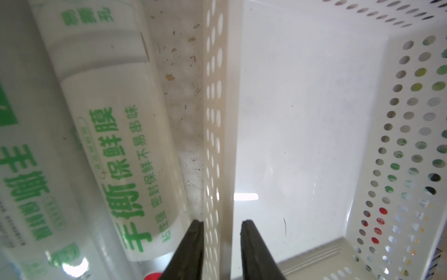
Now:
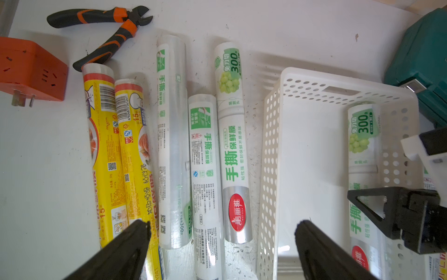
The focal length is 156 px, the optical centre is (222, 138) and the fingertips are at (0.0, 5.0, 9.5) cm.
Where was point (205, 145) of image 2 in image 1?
[14, 191]
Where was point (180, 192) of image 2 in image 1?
out of view
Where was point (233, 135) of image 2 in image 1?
[113, 141]
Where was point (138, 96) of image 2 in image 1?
out of view
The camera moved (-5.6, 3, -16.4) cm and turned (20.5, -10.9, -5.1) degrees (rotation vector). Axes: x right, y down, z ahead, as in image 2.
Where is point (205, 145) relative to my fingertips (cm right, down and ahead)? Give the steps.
Same point in image 1: (14, 191)
Lens distortion: small
With the camera's turn undone = (14, 191) rotated by (-20.5, 10.9, 5.1) degrees = (51, 226)
Parallax in x = 51 - 205 = -154 px
Pixels from centre = 51 - 222 = -171 px
Depth = (focal length · move right - pixels from centre · move ahead) / parallax = (156 · (-5.6) - (-171) · (-16.4)) / (-154) = (-873.6 - 2804.4) / (-154) = -3678 / (-154) = 23.9 cm
Right of the camera = (x - centre x) · depth / focal length = (205 - 222) · 23.9 / 156 = -2.6 cm
Down from the camera = (y - centre y) · depth / focal length = (145 - 138) · 23.9 / 156 = 1.1 cm
From the fingertips = (right, down, depth) - fingertips = (-2.6, 1.1, 23.9) - (0.0, 5.0, 9.5) = (-2.6, -3.9, 14.4) cm
Between the fingers? no
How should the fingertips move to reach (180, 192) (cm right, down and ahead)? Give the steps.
Same point in image 1: out of view, so can't triangulate
Depth by eye ≈ 22.9 cm
Right of the camera ≈ -6.2 cm
Down from the camera ≈ 7.3 cm
From the fingertips = (right, down, depth) - fingertips = (-6.2, 7.3, 22.9) - (0.0, 5.0, 9.5) = (-6.2, 2.3, 13.4) cm
Between the fingers? no
